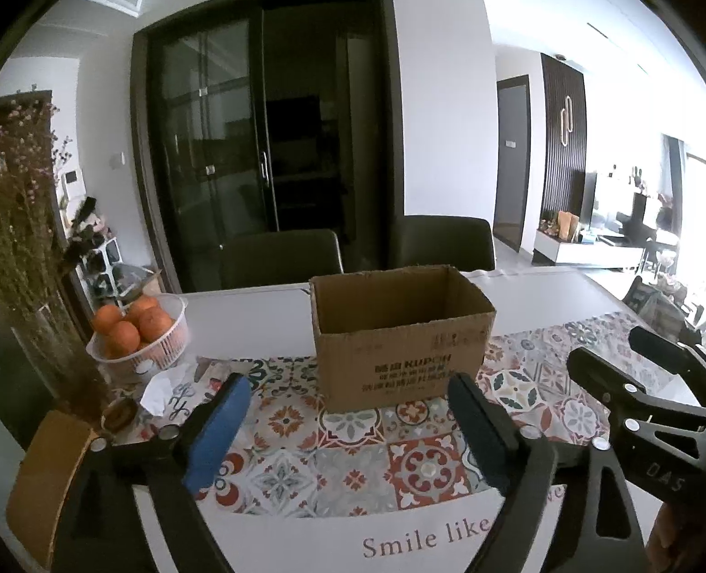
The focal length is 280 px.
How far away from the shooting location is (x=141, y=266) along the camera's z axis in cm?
147.2

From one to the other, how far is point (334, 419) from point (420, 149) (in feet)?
4.603

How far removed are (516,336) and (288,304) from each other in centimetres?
51.8

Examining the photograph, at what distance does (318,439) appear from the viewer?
0.335 m

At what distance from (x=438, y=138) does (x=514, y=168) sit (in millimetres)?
2433

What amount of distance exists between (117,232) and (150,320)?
5.121ft

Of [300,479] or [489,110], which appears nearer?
[300,479]

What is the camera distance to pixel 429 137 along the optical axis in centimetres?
131.2

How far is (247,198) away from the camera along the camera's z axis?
4.920 ft

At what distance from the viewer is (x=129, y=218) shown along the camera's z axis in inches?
51.97

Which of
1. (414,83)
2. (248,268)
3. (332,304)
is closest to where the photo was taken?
(332,304)

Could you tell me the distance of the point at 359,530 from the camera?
21.9cm

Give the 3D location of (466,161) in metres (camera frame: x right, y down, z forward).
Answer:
(0.647, -0.717, 1.386)

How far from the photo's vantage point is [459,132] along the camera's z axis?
4.270ft

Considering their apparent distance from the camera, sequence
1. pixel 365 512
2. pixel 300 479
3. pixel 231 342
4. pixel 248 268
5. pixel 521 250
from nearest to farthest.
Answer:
pixel 365 512, pixel 300 479, pixel 231 342, pixel 248 268, pixel 521 250

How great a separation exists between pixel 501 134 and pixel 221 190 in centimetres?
356.6

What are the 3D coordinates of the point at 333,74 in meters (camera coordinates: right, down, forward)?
(-0.111, -1.252, 1.290)

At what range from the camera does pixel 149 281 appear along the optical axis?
1.396m

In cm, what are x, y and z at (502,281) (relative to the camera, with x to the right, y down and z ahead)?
(41.7, -1.7, 70.2)

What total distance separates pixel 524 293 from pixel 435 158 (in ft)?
3.344

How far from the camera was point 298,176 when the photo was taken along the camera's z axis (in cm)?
154.7

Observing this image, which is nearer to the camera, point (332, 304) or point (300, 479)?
point (300, 479)

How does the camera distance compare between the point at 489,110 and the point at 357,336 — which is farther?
the point at 489,110
